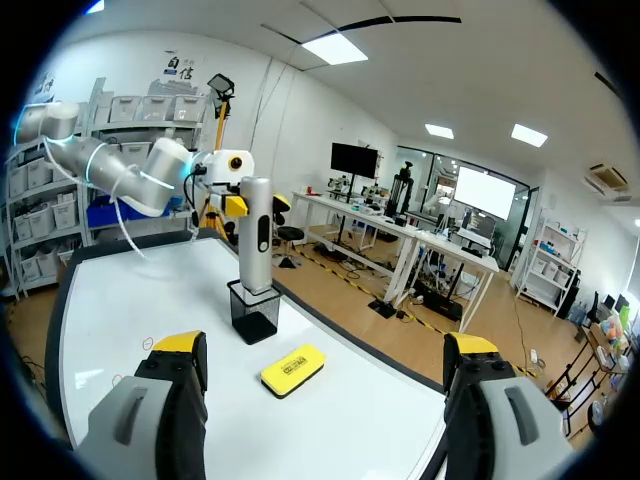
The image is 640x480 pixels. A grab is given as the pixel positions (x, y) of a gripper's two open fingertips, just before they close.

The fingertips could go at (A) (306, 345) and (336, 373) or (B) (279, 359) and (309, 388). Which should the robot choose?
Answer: B

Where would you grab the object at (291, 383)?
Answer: [[280, 357], [316, 384]]

